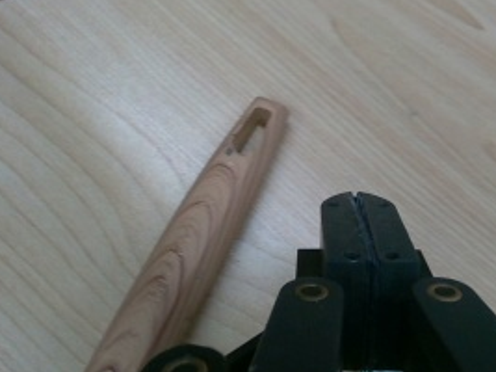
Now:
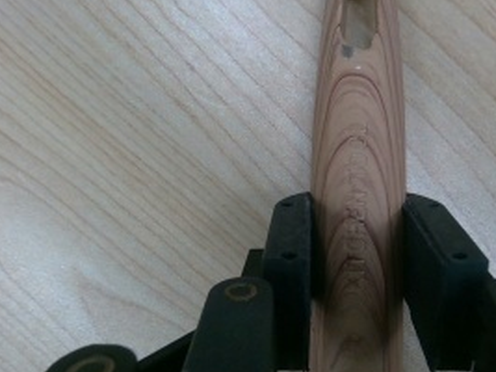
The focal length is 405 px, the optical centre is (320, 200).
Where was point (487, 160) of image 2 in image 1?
[77, 175]
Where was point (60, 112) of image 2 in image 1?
out of view
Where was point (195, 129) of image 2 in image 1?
out of view
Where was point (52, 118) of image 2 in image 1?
out of view
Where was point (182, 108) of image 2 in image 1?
out of view
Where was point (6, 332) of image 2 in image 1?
out of view
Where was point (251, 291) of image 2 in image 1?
on the gripper
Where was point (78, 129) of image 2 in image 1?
out of view
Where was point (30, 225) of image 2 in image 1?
out of view
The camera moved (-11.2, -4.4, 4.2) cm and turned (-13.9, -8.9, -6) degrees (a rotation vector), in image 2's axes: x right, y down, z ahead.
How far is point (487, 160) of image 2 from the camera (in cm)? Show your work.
Match in image 1: (77, 175)
Lens distortion: small
Without the rotation = (77, 175) rotated by (13.9, 8.9, 6) degrees = (155, 57)
Disparity in x = 155 - 487 = -332 px
Pixels from centre = 155 - 320 = -165 px
Depth = (focal length × move right - pixels from centre × move ahead) / disparity = (405 × (-11.2) - (-165) × 4.2) / (-332) = (-4536 - (-693)) / (-332) = -3843 / (-332) = 11.6 cm
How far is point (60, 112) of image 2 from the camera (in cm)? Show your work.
Match in image 1: out of view, so can't triangulate
Estimated depth ≈ 11.5 cm
